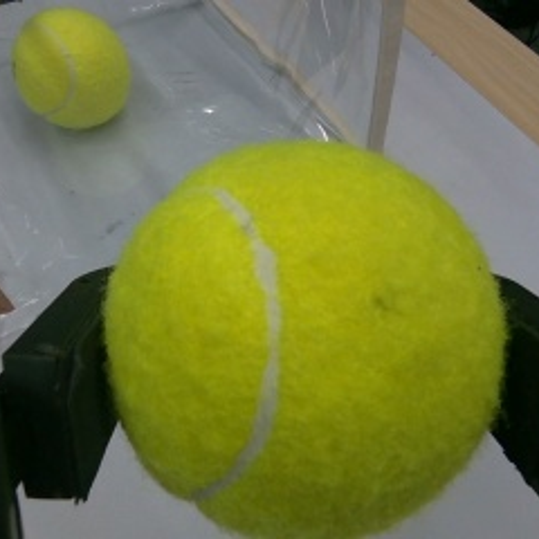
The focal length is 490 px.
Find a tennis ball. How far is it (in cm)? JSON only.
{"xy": [304, 311], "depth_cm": 6.2}
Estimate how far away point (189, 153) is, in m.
0.308
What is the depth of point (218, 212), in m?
0.069
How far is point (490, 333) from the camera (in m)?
0.071
